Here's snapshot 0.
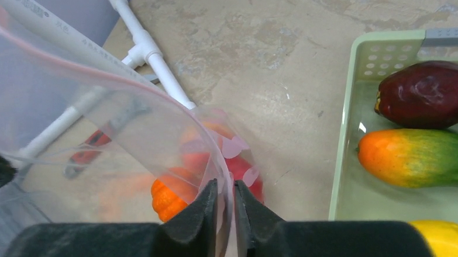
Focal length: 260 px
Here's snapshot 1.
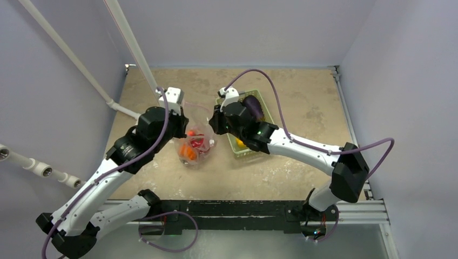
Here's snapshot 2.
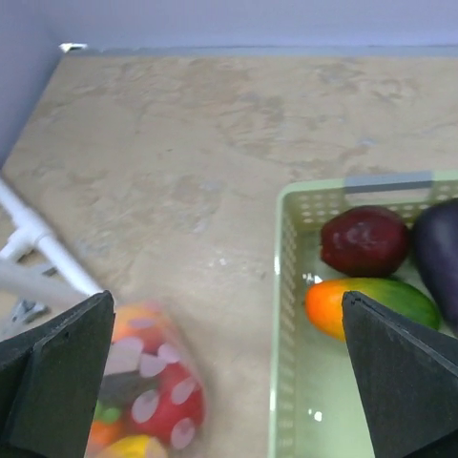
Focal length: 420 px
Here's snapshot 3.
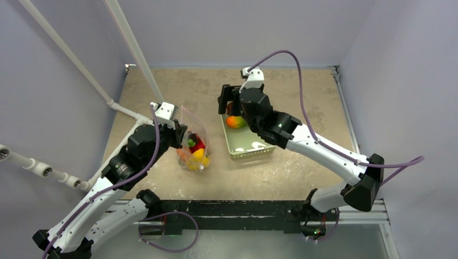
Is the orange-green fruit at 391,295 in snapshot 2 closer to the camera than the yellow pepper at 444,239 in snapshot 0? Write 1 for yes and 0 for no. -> 0
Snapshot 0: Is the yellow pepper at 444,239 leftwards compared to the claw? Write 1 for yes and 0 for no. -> 0
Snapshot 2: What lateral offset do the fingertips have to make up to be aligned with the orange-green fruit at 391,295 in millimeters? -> Right: 146 mm
